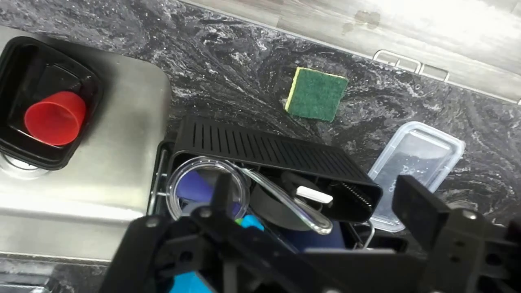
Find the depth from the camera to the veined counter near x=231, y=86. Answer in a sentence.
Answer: In camera coordinates, the veined counter has a depth of 44.4 cm.
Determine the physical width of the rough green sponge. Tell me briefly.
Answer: Measured across, the rough green sponge comes to 8.1 cm.
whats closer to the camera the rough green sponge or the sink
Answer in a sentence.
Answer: Between the rough green sponge and the sink, the lens is nearest to the rough green sponge.
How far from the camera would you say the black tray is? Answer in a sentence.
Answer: The camera is separated from the black tray by 52.8 cm.
